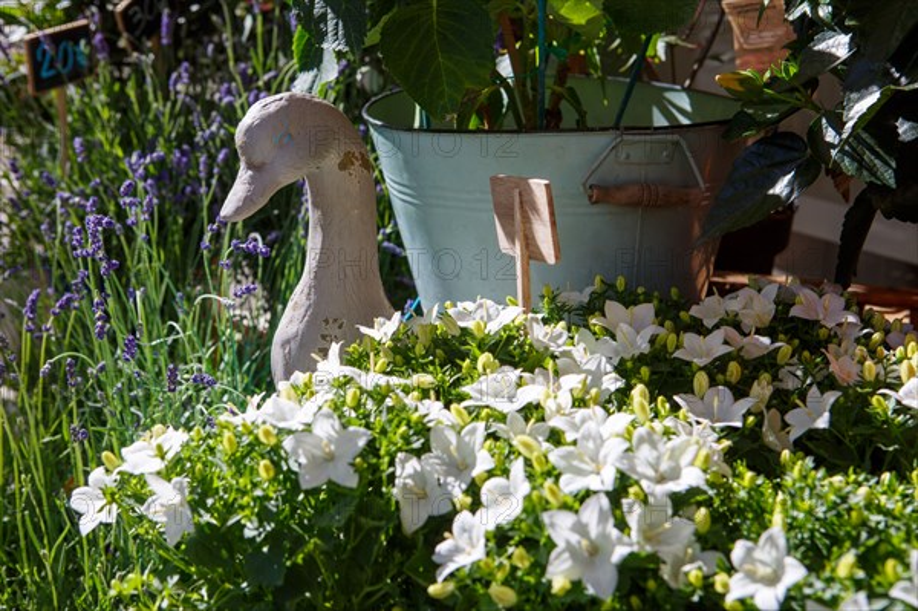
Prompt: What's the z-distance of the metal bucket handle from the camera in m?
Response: Approx. 1.47 m

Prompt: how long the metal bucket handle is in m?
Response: Approx. 0.11 m

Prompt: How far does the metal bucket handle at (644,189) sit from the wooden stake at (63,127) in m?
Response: Approx. 0.86 m

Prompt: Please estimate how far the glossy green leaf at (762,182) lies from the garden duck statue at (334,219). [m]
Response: Approx. 0.38 m

